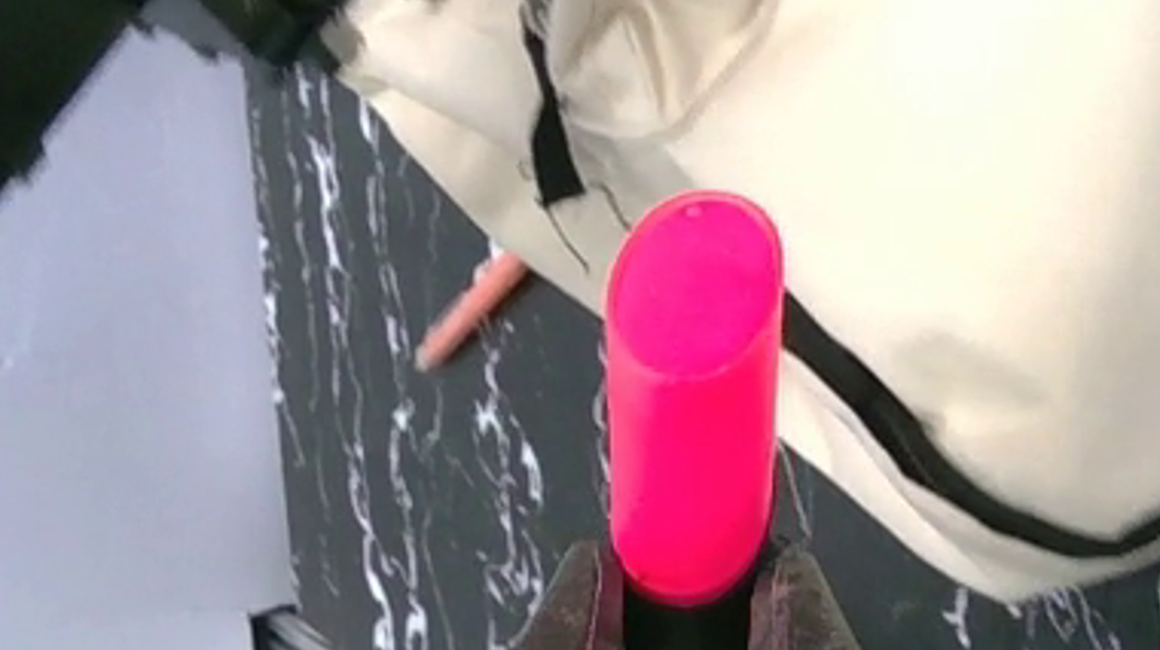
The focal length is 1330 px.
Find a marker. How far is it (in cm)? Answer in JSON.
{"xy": [697, 270], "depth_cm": 11.9}
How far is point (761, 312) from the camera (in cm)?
11.6
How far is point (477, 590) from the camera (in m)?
0.585
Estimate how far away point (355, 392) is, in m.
0.654
